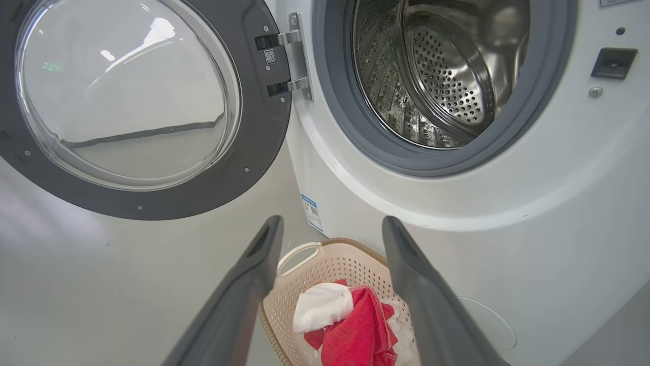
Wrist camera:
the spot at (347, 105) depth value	449 millimeters
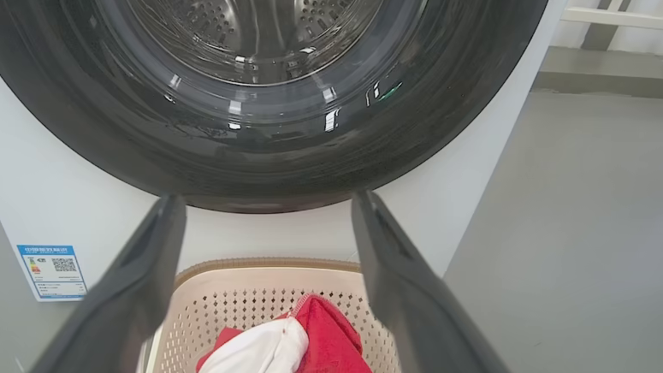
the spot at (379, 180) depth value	483 millimeters
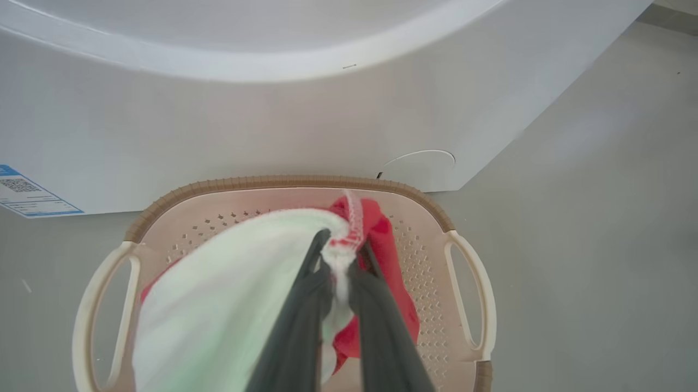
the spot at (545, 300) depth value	457 millimeters
